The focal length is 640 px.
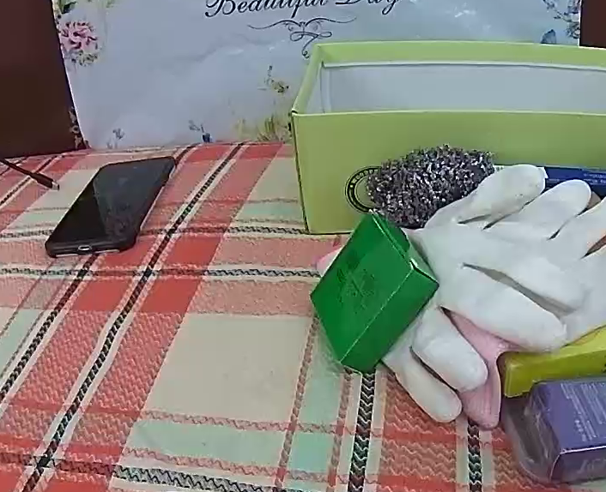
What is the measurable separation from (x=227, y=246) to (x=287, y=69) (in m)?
0.22

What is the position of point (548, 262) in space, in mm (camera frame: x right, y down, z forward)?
(113, 6, 280)

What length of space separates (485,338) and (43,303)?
11.35 inches

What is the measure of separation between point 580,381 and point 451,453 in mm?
65

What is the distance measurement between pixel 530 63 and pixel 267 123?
24.8 cm

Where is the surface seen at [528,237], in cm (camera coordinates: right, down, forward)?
(11.3, -0.6, 31.0)

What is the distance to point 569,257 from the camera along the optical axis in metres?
0.29

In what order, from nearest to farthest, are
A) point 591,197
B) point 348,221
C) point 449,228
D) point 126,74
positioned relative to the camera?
1. point 449,228
2. point 591,197
3. point 348,221
4. point 126,74

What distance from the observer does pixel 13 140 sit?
66.2 cm

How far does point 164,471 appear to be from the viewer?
27.2 centimetres

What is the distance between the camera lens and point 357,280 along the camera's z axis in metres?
0.33

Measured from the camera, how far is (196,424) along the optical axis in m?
0.30

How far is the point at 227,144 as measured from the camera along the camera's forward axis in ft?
1.96

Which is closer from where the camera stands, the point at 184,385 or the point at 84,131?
the point at 184,385

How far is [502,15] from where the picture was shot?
1.663 feet

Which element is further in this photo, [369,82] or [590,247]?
[369,82]

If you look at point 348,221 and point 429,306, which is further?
point 348,221

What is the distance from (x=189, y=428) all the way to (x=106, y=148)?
414mm

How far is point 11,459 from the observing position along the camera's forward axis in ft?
0.94

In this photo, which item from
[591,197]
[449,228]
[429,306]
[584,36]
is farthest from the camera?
[584,36]

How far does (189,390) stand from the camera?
318mm

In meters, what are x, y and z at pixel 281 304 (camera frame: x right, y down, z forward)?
(-0.013, 0.034, 0.371)

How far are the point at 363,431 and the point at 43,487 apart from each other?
0.510 ft
